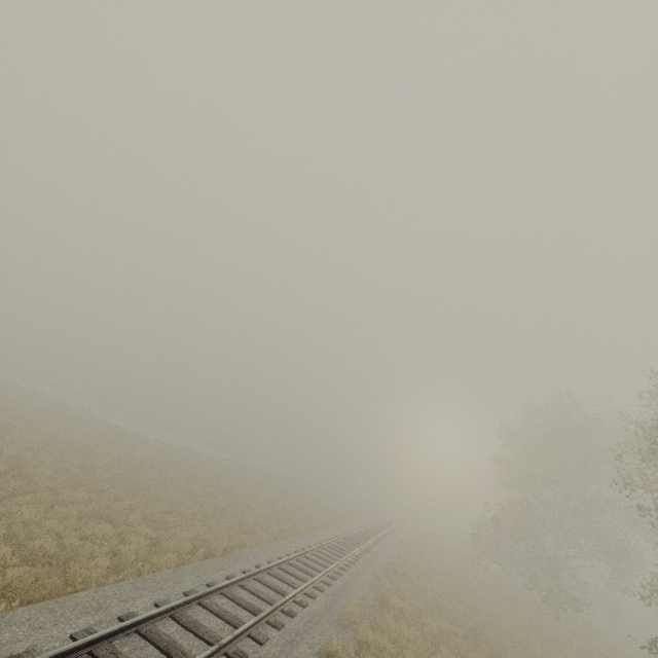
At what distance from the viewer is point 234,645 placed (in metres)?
7.37

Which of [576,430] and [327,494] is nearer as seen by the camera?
[576,430]

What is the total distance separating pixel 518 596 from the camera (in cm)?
2823

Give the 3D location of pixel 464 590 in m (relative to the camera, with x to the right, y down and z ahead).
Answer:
(9.45, 18.28, 22.98)

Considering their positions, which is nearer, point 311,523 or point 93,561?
point 93,561

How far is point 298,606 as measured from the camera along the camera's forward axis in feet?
34.8

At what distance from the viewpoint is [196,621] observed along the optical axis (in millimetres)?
7691

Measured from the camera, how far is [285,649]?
8.18m

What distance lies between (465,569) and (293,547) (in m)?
26.5

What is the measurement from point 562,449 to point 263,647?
95.1 feet

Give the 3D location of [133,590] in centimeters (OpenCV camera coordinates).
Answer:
(-496, 662, 833)

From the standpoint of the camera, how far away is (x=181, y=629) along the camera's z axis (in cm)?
729

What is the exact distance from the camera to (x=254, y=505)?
82.6 feet

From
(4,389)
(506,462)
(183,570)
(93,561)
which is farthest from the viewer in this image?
(4,389)

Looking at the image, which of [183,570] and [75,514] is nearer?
[183,570]

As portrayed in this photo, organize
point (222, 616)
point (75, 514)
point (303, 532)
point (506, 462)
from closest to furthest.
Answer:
point (222, 616) < point (75, 514) < point (303, 532) < point (506, 462)

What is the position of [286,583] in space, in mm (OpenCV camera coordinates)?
(-1547, 9227, 11930)

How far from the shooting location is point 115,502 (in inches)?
598

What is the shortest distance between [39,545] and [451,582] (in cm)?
2654

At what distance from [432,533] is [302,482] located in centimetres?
2468

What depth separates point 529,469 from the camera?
2928cm

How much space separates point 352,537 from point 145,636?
21843 millimetres

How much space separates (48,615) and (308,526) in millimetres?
20721
